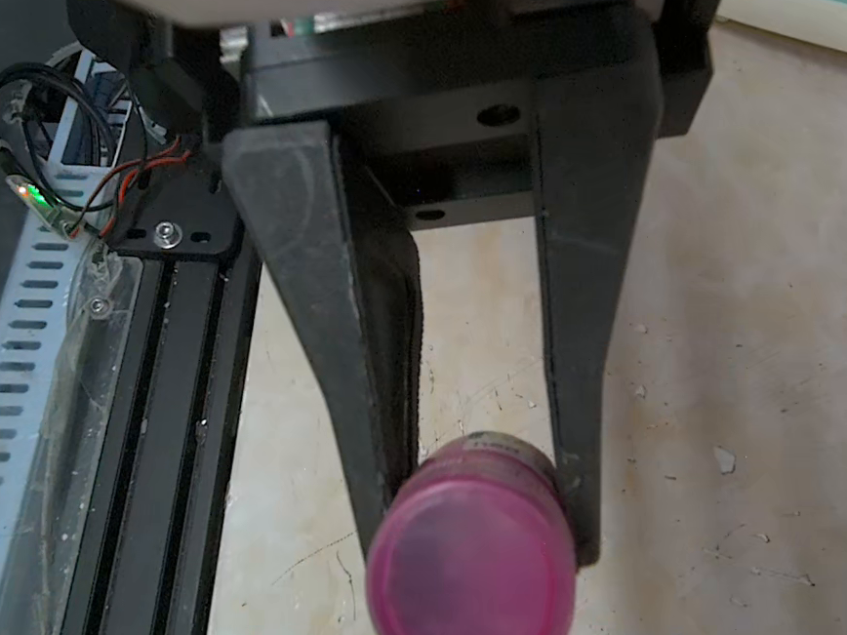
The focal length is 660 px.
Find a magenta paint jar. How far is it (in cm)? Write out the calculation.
Pixel: (475, 549)
Opposite edges: (367, 565), (575, 565)
Size in the image = 575 - 367 = 208 px
Actual size ≈ 3.3 cm
Distance = focal length * actual size / size in the image = 660 * 3.3 / 208 = 10.5 cm
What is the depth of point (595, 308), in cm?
10.7
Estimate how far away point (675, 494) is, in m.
0.346
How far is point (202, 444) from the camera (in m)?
0.342
